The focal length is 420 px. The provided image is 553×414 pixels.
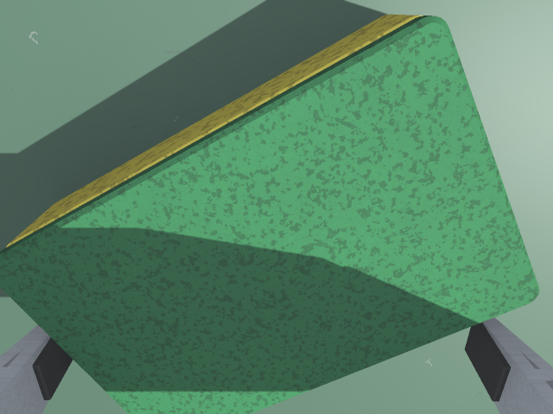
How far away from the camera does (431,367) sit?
14.3 centimetres

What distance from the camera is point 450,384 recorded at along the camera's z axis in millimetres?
146

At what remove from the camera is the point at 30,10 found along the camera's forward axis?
96 mm

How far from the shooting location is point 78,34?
98mm

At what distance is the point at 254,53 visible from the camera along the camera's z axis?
0.328 feet

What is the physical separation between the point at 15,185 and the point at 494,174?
0.117m

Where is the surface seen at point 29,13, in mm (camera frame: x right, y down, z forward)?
(-56, -44, 96)

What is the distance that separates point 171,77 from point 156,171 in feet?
0.111

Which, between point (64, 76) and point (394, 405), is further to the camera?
point (394, 405)

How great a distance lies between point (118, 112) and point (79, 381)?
3.80 inches

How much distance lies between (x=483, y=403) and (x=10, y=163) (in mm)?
170

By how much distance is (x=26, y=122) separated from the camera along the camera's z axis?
0.350 feet

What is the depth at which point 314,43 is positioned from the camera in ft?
0.325

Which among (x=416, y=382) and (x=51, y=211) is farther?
(x=416, y=382)

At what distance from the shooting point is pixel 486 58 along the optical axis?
10.1 centimetres

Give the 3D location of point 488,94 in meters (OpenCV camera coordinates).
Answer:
(0.053, -0.028, 0.104)
